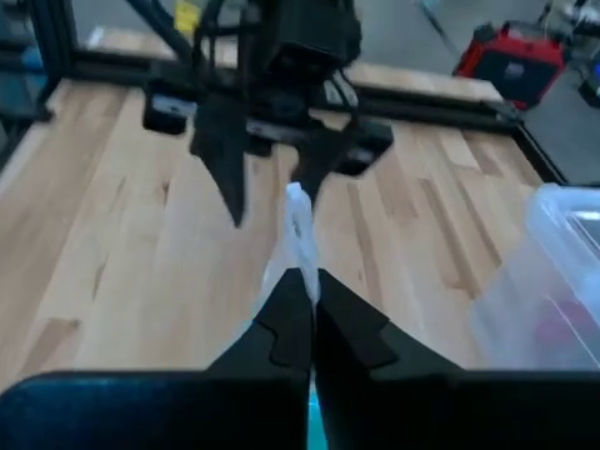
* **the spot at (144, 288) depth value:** 36.8 centimetres
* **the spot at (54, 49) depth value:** 52.7 centimetres
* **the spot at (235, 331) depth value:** 35.8 centimetres
